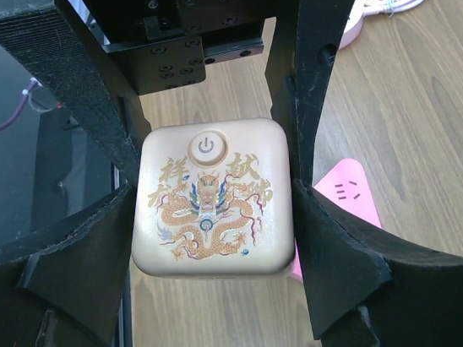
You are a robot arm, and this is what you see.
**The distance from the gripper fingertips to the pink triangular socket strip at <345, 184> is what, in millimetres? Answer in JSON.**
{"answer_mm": 217}

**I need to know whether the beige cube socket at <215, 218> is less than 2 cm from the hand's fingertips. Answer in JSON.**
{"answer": false}

